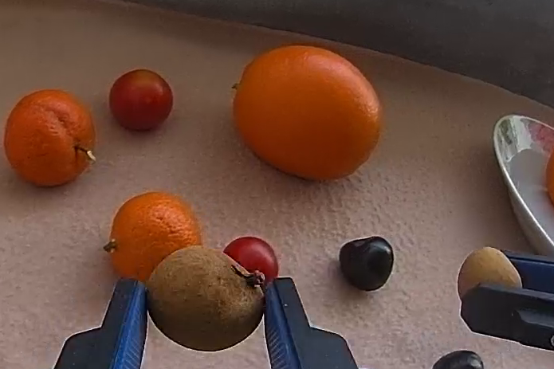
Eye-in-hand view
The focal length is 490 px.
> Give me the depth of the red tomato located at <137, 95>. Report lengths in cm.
23.1 cm.
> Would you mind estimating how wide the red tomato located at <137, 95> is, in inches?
1.2 in.
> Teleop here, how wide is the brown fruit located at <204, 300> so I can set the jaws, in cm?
2.8 cm.
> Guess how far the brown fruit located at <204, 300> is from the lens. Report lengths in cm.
11.2 cm.
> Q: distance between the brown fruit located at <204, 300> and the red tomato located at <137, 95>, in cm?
14.0 cm.
